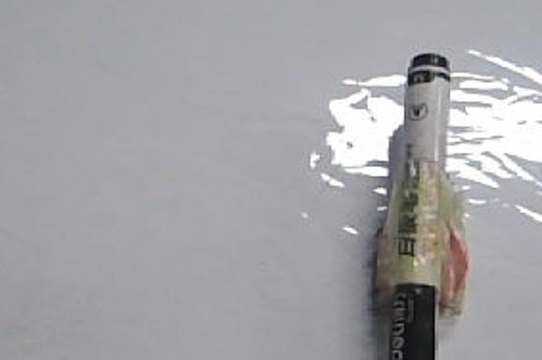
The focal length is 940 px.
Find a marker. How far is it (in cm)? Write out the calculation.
Location: (418, 238)
Edge pixels: (393, 264), (441, 265)
Size in the image = √((441 - 393)² + (265 - 264)²) = 48 px
Real size ≈ 1.5 cm
Depth = focal length × real size / size in the image = 940 × 1.5 / 48 = 29.4 cm
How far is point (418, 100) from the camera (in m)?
0.309
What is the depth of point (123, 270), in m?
0.309
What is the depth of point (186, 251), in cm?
31.2
